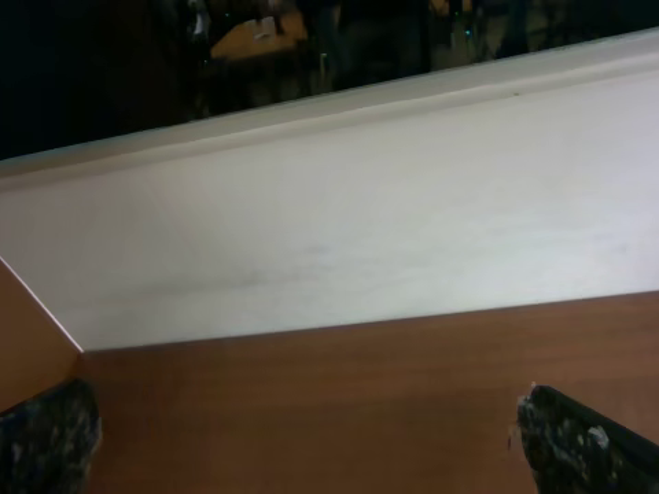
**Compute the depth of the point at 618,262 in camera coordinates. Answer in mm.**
Relative to the camera, the point at 618,262 sits at a depth of 685 millimetres.

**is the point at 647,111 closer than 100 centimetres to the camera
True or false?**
True

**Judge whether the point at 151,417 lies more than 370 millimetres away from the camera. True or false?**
True

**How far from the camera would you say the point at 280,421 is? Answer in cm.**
In camera coordinates, the point at 280,421 has a depth of 66 centimetres.

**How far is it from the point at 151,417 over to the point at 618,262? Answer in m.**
The segment joining the point at 151,417 and the point at 618,262 has a length of 0.78 metres.

